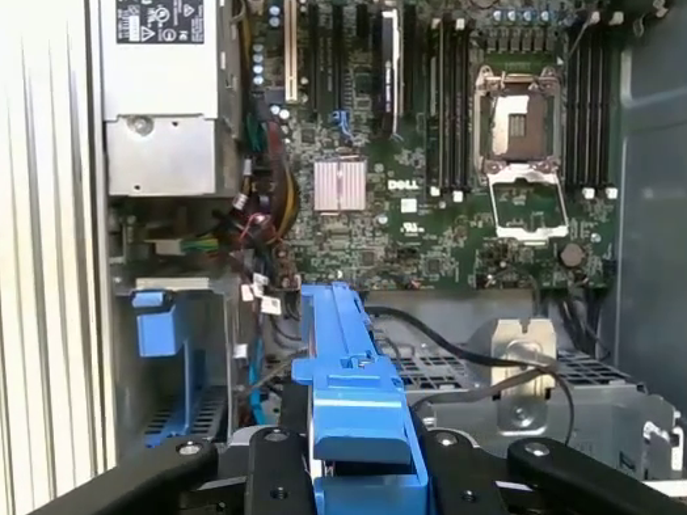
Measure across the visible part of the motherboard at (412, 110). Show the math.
Real size ≈ 30.7 cm
Edges: (271, 112), (616, 109)
Apparent size = √((616 − 271)² + (112 − 109)²) = 345 px
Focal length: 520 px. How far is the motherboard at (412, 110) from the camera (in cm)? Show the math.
Depth = focal length × real size / apparent size = 520 × 30.7 / 345 = 46.3 cm
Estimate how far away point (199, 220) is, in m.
0.435
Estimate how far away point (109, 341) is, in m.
0.312
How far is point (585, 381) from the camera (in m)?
0.407
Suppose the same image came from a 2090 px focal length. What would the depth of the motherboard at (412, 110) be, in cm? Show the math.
Depth = focal length × real size / apparent size = 2090 × 30.7 / 345 = 186.0 cm
